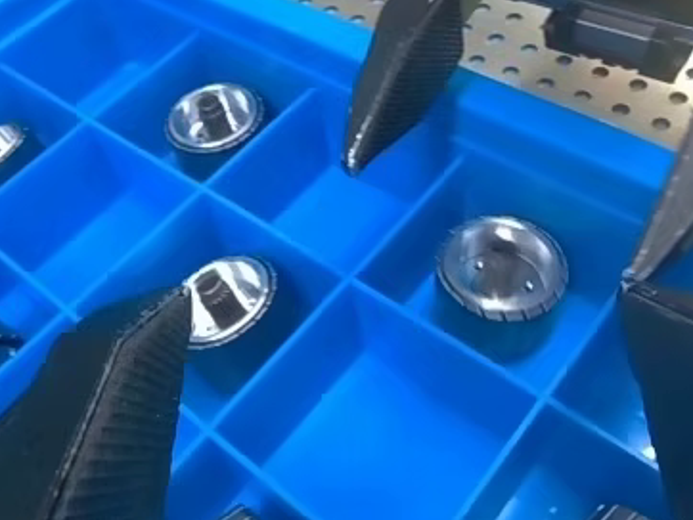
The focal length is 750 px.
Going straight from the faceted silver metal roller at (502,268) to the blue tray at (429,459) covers 5 centimeters.
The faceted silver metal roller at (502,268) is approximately 3 centimeters in width.
